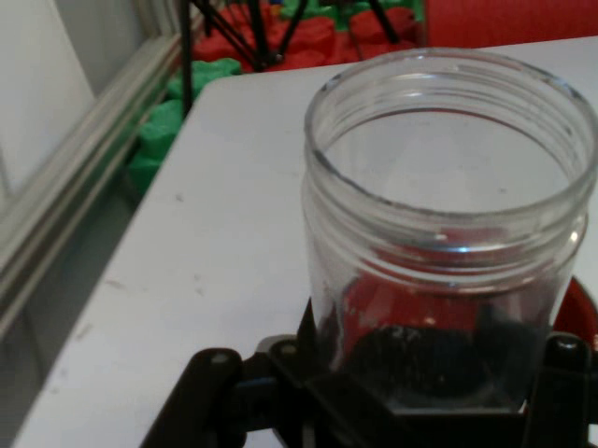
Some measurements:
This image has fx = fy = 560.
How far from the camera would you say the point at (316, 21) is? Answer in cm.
108.0 centimeters.
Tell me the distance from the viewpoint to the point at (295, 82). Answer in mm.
775 millimeters.
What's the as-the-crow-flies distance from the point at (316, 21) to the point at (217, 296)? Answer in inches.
29.9 inches.
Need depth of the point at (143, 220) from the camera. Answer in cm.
57.6 centimeters.
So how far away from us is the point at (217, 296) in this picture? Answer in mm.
472 millimeters.
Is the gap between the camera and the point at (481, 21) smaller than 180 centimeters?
Yes.
